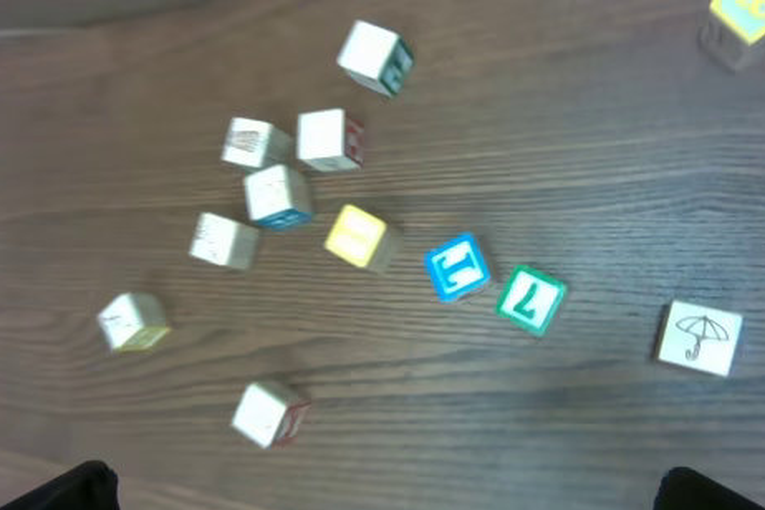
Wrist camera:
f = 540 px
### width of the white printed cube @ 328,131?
approximately 4.1 centimetres

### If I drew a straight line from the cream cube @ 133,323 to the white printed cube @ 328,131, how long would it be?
approximately 19.5 centimetres

